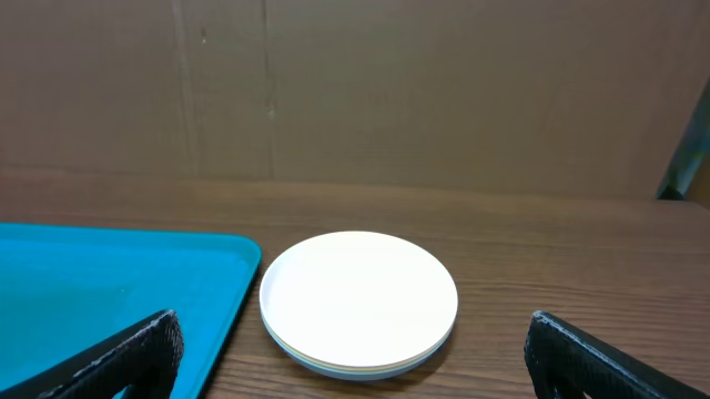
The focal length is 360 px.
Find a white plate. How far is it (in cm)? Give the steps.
Position in the image: (358, 298)
Endpoints: (260, 299), (457, 299)
Apparent size = 457 - 260 = 197 px
Real size ≈ 18.0 cm
Distance from the camera = focal length · real size / apparent size = 360 · 18.0 / 197 = 32.9 cm
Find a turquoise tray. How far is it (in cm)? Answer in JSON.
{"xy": [90, 278], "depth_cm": 37.9}
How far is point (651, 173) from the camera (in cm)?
58.5
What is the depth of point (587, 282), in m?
0.40
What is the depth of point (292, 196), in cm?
57.9
